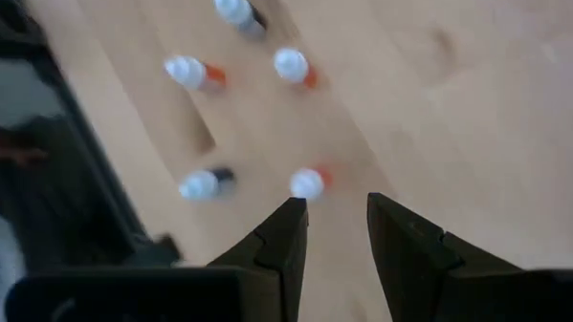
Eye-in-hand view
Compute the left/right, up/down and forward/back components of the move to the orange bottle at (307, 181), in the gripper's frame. Left 1.1 cm, then down 2.1 cm, then forward 6.1 cm.
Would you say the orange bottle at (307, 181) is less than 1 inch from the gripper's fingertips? No.
